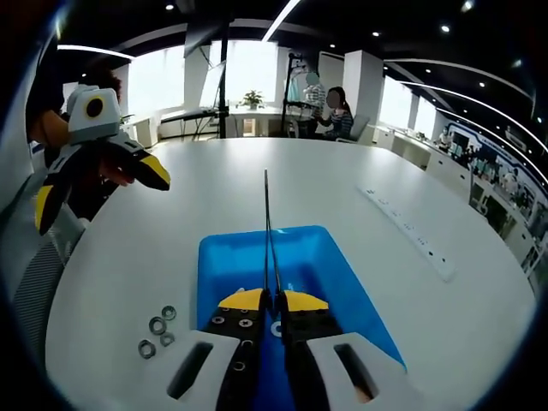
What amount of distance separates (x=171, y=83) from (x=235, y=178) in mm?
4538

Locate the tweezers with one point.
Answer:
(266, 224)

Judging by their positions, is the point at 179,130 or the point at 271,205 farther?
the point at 179,130

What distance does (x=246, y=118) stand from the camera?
1.99 metres

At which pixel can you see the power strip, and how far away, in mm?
(410,232), 259 mm

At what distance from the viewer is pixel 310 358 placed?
4.5cm

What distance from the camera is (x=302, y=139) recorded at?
74.1cm

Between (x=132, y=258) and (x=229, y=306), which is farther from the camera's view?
(x=132, y=258)

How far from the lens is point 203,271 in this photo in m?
0.13

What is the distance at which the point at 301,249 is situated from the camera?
0.18m

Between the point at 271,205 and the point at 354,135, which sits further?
the point at 354,135

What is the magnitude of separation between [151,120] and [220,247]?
4411 millimetres

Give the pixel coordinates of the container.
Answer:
[220, 272]

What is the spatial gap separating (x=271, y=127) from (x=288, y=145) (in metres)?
2.32

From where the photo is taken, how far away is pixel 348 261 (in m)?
0.21

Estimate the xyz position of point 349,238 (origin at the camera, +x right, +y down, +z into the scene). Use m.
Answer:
(0.107, 0.042, 0.243)

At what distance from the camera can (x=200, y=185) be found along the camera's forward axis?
341mm

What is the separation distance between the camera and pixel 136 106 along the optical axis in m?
2.90

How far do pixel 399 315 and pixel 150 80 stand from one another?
16.786ft

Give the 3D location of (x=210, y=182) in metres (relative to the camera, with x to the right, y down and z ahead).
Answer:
(-0.133, -0.054, 0.352)
